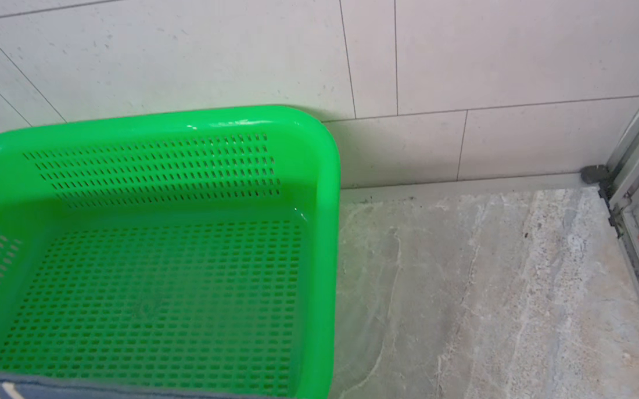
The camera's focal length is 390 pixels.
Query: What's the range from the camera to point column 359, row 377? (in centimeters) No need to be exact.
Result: ~30 centimeters
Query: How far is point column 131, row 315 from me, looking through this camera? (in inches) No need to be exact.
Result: ~15 inches
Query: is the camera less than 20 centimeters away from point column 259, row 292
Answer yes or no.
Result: No
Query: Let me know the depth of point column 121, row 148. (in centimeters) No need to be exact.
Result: ~38 centimeters
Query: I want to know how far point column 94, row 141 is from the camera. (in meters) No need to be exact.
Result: ~0.38 meters
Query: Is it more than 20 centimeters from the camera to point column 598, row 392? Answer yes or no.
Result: Yes
